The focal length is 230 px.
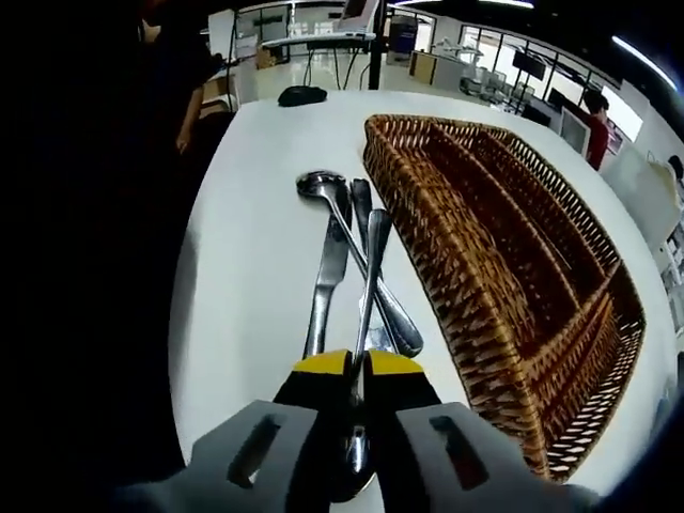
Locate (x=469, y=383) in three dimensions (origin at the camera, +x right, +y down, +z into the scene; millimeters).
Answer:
(71, 82, 108)

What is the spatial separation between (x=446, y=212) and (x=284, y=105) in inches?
14.87

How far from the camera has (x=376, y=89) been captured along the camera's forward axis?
612mm

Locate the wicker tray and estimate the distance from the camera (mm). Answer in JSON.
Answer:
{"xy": [502, 246], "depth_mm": 167}

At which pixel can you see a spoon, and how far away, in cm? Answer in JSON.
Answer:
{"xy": [364, 321], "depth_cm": 13.6}

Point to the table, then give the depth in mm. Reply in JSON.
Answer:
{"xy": [246, 267], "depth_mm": 152}

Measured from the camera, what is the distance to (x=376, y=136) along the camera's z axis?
7.39 inches

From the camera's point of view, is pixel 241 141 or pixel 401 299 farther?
pixel 241 141

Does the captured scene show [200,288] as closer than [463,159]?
Yes

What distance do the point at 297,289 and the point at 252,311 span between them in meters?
0.034

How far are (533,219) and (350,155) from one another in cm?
23.2

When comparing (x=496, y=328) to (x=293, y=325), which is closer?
(x=496, y=328)

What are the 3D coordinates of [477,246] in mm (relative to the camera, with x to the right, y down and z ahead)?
(106, -4, 174)

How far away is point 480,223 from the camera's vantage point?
18.9 cm

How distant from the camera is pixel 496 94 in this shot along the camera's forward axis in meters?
3.547

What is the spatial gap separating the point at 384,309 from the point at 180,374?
0.150 m

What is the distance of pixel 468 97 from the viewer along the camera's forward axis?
367.1cm

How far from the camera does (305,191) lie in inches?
7.87

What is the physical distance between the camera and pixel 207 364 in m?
0.108

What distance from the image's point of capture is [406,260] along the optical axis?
6.68 inches
